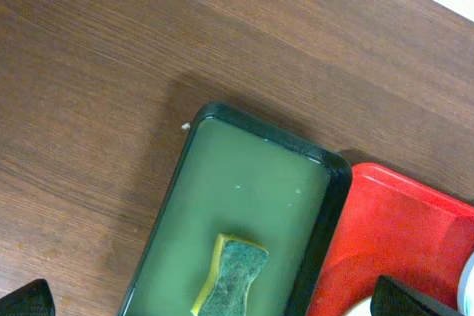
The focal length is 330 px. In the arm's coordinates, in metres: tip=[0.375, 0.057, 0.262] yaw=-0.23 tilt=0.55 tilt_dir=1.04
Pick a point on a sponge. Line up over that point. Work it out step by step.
Sponge: at (230, 283)
Where the gripper would land: (170, 225)
Gap right in the image ~ 0.062 m
Gap up in the image ~ -0.058 m
Image right, in the arm's axes = (cos(yaw), sin(yaw)) = (cos(-0.23), sin(-0.23)) = (0.974, -0.228)
Image up, in the arm's axes = (-sin(yaw), cos(yaw)) = (0.228, 0.974)
Move = gap right * image right + gap up * image up = 0.062 * (0.974, -0.228) + (-0.058) * (0.228, 0.974) = (0.047, -0.071) m
Goal = tip + move = (0.375, 0.057) + (0.047, -0.071) = (0.422, -0.014) m
Distance to move = sqrt(0.047**2 + (-0.071)**2) = 0.085 m
Lined up before the move (within 0.02 m)? 0.085 >= 0.02, so no
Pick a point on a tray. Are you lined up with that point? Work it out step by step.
Tray: at (174, 209)
Where the gripper would land: (170, 225)
Gap right in the image ~ 0.003 m
Gap up in the image ~ 0.018 m
Image right, in the arm's axes = (cos(yaw), sin(yaw)) = (cos(-0.23), sin(-0.23)) = (0.974, -0.228)
Image up, in the arm's axes = (-sin(yaw), cos(yaw)) = (0.228, 0.974)
Move = gap right * image right + gap up * image up = 0.003 * (0.974, -0.228) + 0.018 * (0.228, 0.974) = (0.007, 0.017) m
Goal = tip + move = (0.375, 0.057) + (0.007, 0.017) = (0.382, 0.074) m
Distance to move = sqrt(0.007**2 + 0.017**2) = 0.018 m
Lined up (within 0.02 m)? 0.018 < 0.02, so yes
